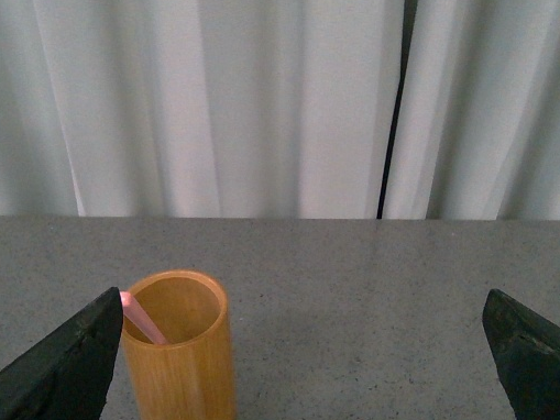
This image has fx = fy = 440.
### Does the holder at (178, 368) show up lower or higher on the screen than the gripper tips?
In the 2D image, the holder at (178, 368) appears lower than the gripper tips.

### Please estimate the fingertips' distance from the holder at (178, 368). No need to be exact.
Something like 21 centimetres.

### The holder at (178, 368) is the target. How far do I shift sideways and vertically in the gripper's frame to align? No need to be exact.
It's 6 centimetres left and 17 centimetres down.

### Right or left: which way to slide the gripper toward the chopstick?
That's left.

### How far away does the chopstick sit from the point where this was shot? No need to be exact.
It's about 24 centimetres away.

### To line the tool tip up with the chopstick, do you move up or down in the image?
Camera frame says down.

